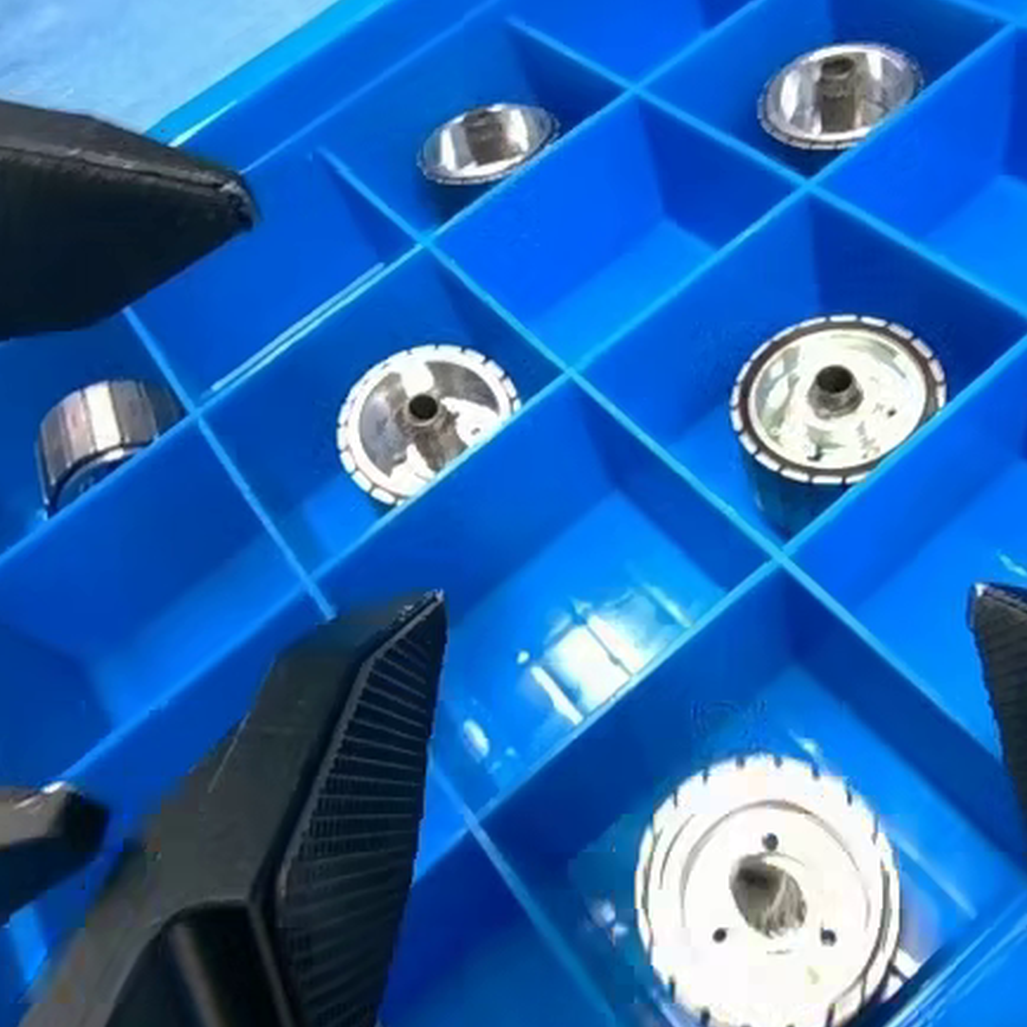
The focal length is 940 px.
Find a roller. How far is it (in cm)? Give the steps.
Position in the image: (770, 902)
Edges: (639, 911), (898, 893)
Apparent size = √((898 - 639)² + (911 - 893)²) = 260 px
True size ≈ 4.2 cm
Depth = focal length × true size / apparent size = 940 × 4.2 / 260 = 15.2 cm
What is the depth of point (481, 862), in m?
0.156
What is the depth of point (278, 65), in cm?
22.7
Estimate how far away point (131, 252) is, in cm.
10.6
